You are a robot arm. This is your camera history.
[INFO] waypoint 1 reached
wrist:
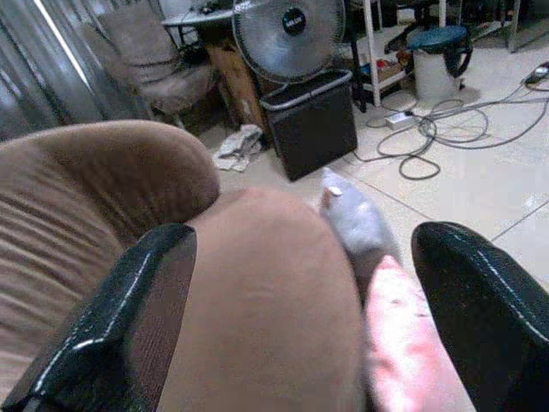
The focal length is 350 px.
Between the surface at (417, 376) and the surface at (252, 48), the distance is 49.9 inches.
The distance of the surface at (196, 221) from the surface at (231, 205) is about 3.7 inches.
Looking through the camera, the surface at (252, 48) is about 53.9 inches away.
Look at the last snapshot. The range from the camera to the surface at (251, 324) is 21.5 inches.
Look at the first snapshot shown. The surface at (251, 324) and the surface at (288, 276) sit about 4.3 inches from each other.
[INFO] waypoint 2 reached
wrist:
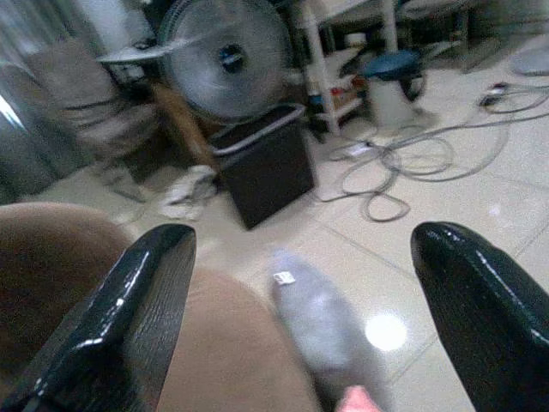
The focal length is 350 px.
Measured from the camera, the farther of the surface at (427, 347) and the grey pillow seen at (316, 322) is the surface at (427, 347).
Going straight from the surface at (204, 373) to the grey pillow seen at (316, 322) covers 7.3 inches.
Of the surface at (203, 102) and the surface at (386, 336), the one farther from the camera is the surface at (203, 102).
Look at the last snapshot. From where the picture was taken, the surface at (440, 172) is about 52.7 inches away.
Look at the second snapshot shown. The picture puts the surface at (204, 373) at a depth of 20.1 inches.
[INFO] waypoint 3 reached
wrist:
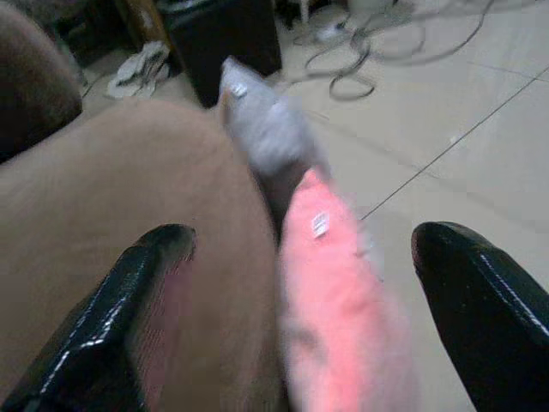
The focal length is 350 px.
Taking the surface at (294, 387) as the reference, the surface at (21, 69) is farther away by 11.7 inches.
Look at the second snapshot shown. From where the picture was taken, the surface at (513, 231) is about 40.3 inches away.
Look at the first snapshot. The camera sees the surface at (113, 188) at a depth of 30.8 inches.
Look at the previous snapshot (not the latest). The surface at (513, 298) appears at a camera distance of 2.5 inches.
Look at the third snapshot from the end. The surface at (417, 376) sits 18.4 inches from the camera.
